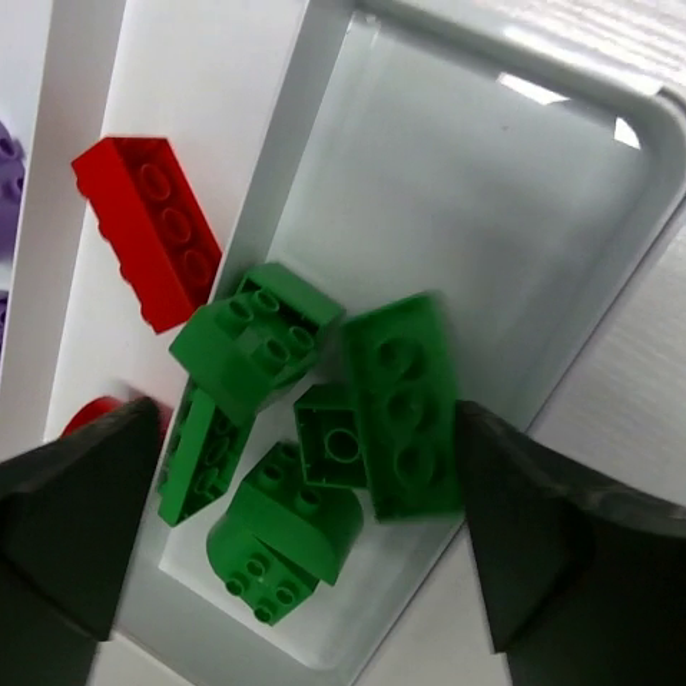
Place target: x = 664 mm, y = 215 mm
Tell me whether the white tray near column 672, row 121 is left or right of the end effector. Right.
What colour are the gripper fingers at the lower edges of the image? Black
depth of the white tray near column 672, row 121 12.1 centimeters.
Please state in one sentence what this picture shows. The picture shows a robot gripper positioned above trays of toy building blocks sorted by colour.
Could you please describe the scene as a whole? Several green toy building blocks lie together in a pale tray, and two dark gripper fingers reach in from the lower part of the view. Red blocks lie in the neighbouring section to the left, and purple pieces are partly visible at the far left edge. The upper part of the tray holding the green blocks is empty.
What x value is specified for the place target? 664 mm
